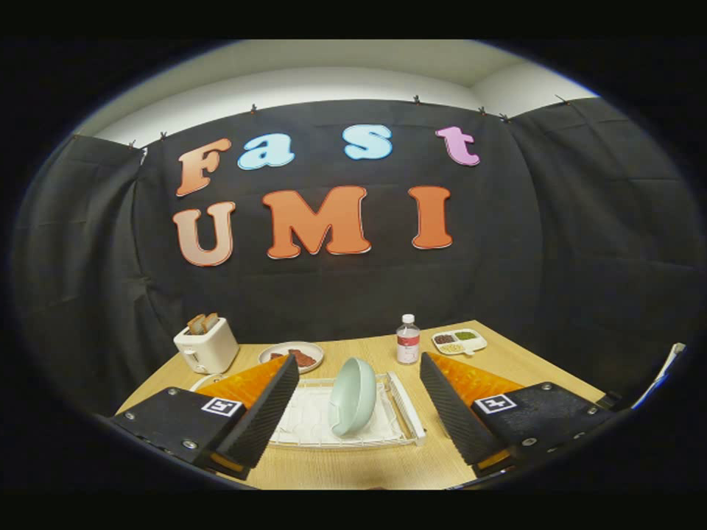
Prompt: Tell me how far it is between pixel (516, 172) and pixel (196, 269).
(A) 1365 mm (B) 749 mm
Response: A

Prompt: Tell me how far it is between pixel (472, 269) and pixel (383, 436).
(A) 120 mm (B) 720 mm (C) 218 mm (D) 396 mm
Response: B

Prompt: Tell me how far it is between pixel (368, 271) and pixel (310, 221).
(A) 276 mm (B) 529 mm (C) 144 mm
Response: A

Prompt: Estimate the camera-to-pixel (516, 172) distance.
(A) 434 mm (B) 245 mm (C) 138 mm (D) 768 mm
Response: D

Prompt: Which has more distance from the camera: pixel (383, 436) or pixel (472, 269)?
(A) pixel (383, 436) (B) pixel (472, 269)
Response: B

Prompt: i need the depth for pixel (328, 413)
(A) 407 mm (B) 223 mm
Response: A

